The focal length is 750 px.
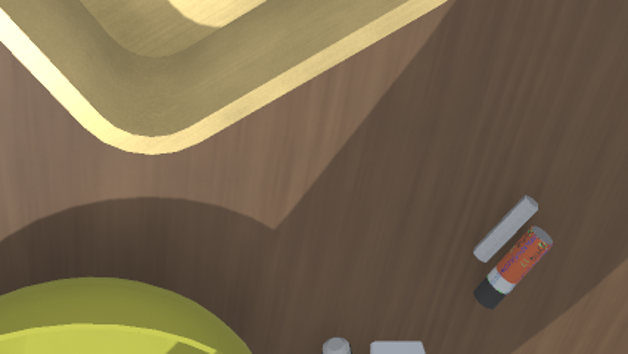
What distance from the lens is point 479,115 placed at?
0.341m

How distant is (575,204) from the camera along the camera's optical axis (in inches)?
15.16

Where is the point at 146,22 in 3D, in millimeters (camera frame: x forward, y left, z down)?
(286, 64, -59)

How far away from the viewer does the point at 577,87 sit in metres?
0.340

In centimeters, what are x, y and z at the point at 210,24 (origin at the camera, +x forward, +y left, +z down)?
(29.0, 4.0, -5.9)

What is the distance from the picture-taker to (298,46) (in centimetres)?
25.1

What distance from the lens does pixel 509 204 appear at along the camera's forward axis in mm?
378

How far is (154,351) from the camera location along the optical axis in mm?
395

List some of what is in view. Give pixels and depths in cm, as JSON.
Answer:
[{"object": "battery", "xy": [513, 267], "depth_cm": 38.8}]

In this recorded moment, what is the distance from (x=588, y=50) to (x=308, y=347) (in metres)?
0.215

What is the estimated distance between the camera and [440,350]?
439 millimetres

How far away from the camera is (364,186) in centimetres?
35.6
